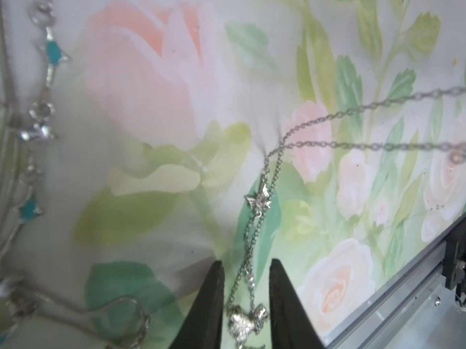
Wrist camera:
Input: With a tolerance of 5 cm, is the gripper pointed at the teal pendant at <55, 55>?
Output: no
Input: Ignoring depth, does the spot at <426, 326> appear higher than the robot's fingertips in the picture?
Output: no
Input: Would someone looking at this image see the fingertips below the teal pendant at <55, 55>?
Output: yes
